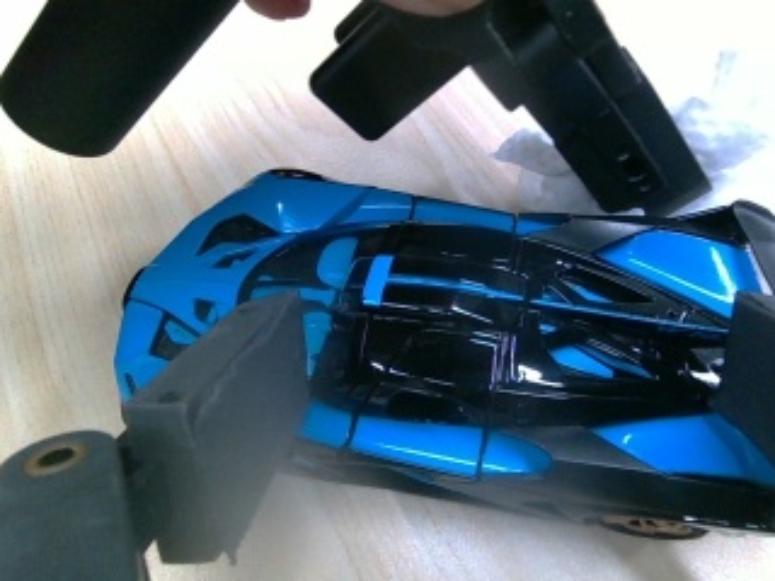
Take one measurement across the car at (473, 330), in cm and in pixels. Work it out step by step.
Actual size ≈ 6.2 cm
Endpoints: (462, 496), (482, 209)
Apparent size = √((482 - 462)² + (496 - 209)²) = 288 px
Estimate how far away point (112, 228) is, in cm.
15.2
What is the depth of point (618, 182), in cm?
12.3
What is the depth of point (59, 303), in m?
0.138
